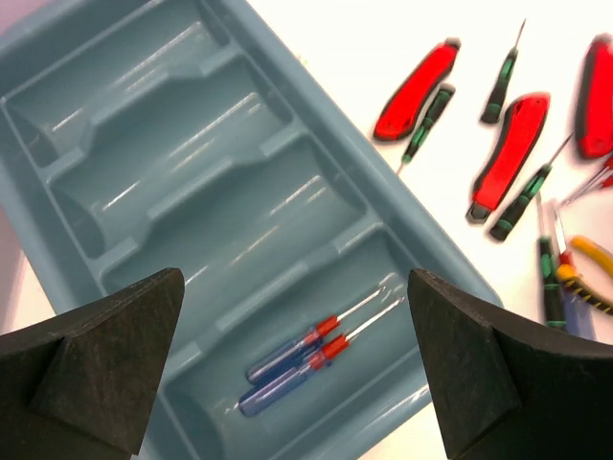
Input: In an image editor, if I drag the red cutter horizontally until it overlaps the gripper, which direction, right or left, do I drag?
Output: left
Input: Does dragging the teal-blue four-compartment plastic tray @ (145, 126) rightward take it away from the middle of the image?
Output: no
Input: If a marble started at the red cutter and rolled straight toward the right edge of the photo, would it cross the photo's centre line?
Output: no
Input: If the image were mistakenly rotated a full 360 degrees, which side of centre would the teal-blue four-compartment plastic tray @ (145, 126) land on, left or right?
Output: left
